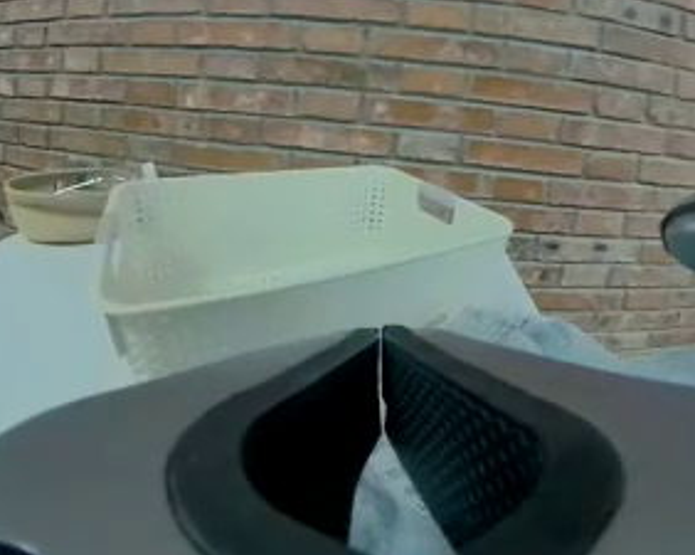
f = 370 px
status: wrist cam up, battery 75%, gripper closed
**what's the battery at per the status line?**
The battery is at 75%.

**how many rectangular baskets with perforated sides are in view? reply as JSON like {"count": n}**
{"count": 1}

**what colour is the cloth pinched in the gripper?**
The cloth is a pale blue-grey.

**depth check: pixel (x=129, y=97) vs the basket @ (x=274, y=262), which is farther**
Pixel (x=129, y=97) is further.

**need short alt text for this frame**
A gripper holds a piece of light blue fabric near a plastic basket and a round bowl, with a brick wall behind.

